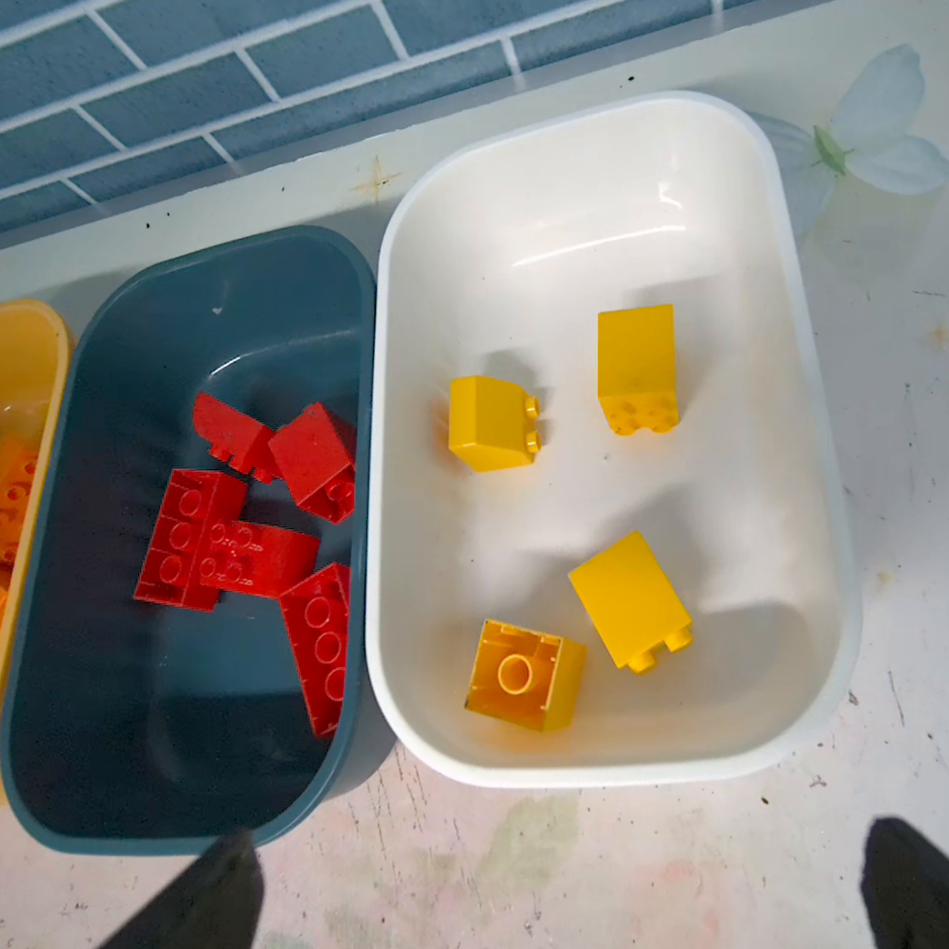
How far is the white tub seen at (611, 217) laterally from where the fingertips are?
I'd say 0.033 metres right.

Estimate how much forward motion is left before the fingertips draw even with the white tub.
Estimated 0.266 metres.

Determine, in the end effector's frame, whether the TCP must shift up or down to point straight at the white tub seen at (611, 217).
Move up.

